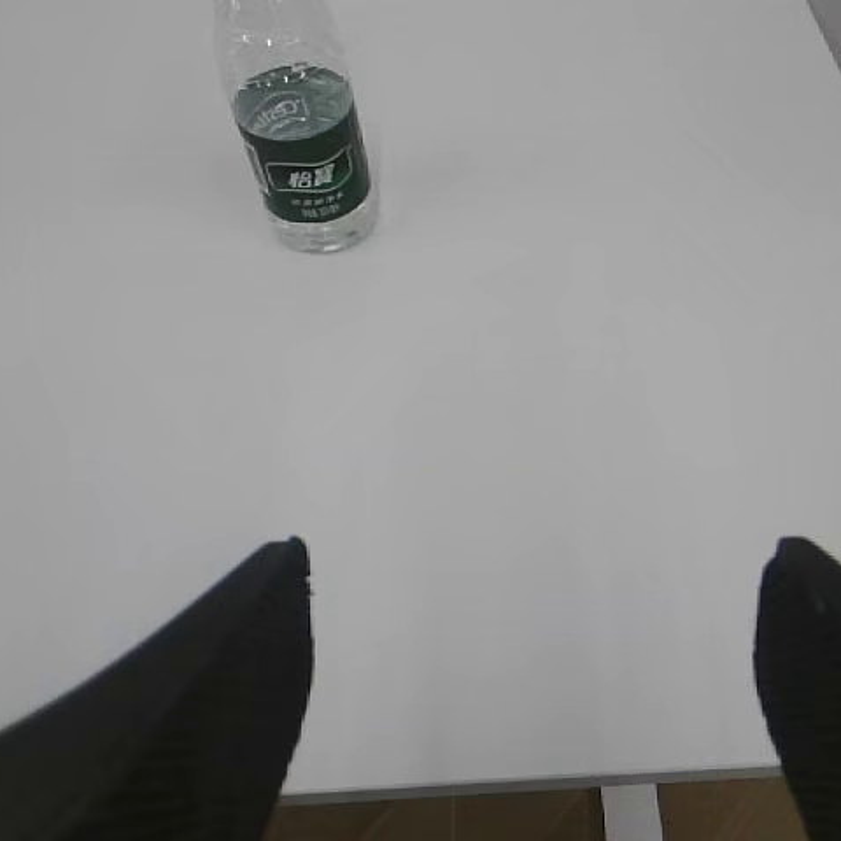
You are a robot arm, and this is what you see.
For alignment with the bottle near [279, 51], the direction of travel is left.
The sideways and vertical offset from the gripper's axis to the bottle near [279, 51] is 11 cm left and 5 cm up.
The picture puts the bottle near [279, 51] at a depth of 39 cm.
